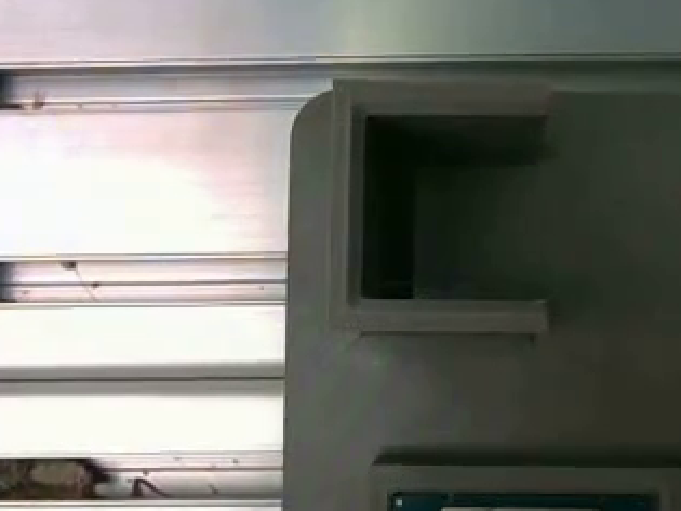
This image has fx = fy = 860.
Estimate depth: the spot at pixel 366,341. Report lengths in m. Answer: ~0.166m.
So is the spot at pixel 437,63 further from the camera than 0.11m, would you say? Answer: Yes.
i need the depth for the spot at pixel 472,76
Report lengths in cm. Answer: ~17.4cm.
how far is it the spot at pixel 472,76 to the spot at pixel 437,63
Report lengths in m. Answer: ~0.008m.
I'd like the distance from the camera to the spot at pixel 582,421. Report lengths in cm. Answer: ~15.9cm.
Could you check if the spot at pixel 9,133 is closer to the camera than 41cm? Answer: Yes.
